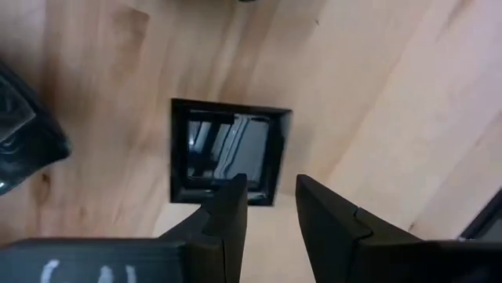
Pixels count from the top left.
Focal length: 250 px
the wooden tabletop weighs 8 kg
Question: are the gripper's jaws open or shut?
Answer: slightly open

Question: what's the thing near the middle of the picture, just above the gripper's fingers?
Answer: a black square dish

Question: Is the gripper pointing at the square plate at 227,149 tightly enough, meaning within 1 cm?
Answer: No.

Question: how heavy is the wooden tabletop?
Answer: 8 kg

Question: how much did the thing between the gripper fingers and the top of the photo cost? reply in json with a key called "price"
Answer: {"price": "can't tell from the photo"}

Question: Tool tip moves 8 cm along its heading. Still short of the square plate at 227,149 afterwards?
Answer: No.

